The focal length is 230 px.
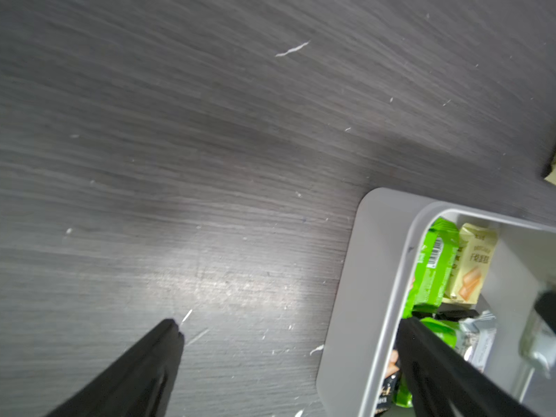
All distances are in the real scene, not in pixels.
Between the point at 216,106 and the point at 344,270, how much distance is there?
14.4 cm

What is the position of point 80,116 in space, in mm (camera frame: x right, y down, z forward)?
(-99, -43, 117)

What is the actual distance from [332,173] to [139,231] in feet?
0.426

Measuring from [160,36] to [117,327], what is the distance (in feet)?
0.513

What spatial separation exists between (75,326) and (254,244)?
0.360 feet

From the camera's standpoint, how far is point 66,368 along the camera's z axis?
138mm

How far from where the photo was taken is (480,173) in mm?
222

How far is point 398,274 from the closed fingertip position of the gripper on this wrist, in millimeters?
80

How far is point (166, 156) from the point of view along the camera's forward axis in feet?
0.435

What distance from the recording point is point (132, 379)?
78 millimetres

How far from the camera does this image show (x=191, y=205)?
0.466 feet

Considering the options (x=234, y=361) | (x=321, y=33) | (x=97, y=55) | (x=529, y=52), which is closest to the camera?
(x=97, y=55)

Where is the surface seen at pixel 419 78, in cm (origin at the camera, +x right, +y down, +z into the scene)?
(11.0, -9.5, 17.7)

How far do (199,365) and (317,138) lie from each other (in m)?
0.169

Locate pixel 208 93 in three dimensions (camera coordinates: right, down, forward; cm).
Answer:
(-4.0, -6.2, 13.3)

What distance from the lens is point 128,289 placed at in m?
0.140

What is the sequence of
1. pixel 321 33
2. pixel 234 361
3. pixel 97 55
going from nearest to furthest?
pixel 97 55 < pixel 321 33 < pixel 234 361

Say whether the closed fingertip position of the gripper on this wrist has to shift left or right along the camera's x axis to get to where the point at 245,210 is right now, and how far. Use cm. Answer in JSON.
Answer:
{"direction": "left", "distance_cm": 2.3}

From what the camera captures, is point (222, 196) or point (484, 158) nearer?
point (222, 196)

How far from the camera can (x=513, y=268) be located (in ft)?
0.737

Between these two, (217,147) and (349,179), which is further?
(349,179)

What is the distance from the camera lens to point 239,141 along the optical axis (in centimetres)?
14.4

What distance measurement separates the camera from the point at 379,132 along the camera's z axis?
175mm

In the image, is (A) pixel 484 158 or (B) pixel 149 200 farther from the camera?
(A) pixel 484 158

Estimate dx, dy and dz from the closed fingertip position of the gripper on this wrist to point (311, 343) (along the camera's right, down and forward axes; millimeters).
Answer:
(26, 55, 98)

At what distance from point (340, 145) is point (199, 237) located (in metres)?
0.113

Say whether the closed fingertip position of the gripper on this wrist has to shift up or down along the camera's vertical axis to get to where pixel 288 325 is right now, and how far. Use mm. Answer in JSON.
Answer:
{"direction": "down", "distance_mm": 37}
